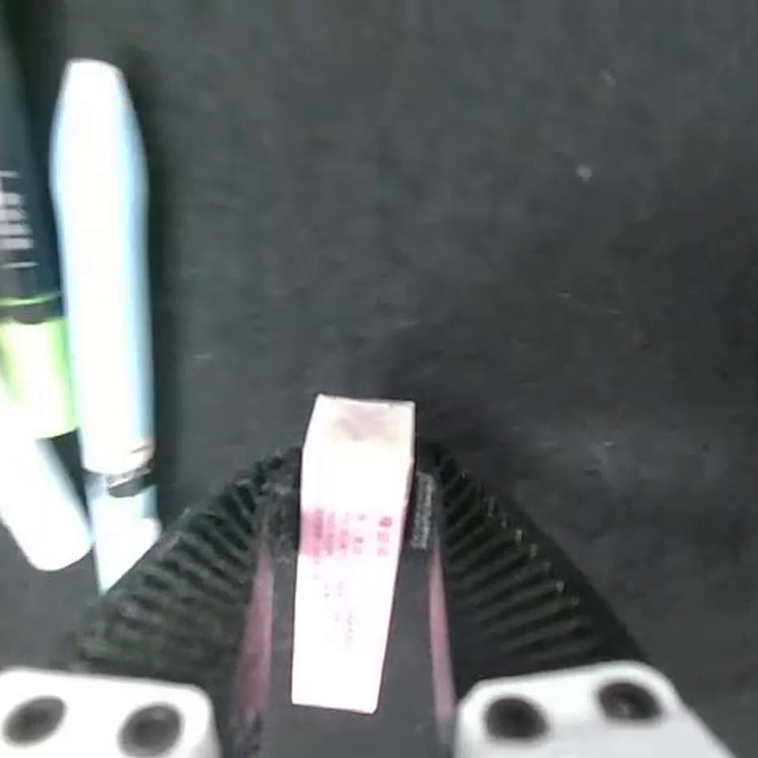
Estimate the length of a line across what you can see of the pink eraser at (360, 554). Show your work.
True size ≈ 1.7 cm
Opposite edges: (301, 547), (398, 559)
Apparent size = √((398 − 301)² + (559 − 547)²) = 98 px
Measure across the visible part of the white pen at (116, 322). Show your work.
True size ≈ 1.4 cm
Opposite edges: (69, 327), (149, 319)
Apparent size = √((149 − 69)² + (327 − 319)²) = 80 px
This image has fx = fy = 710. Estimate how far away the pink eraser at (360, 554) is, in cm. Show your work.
Distance from the camera = focal length × true size ÷ apparent size = 710 × 1.7 ÷ 98 = 12.3 cm
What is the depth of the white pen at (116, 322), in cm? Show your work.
Distance from the camera = focal length × true size ÷ apparent size = 710 × 1.4 ÷ 80 = 12.4 cm
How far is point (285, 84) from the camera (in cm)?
10.9
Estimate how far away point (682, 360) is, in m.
0.124
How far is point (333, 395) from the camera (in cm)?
13.8
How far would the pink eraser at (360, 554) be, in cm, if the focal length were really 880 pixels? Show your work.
Distance from the camera = focal length × true size ÷ apparent size = 880 × 1.7 ÷ 98 = 15.3 cm
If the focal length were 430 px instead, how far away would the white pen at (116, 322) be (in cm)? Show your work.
Distance from the camera = focal length × true size ÷ apparent size = 430 × 1.4 ÷ 80 = 7.5 cm
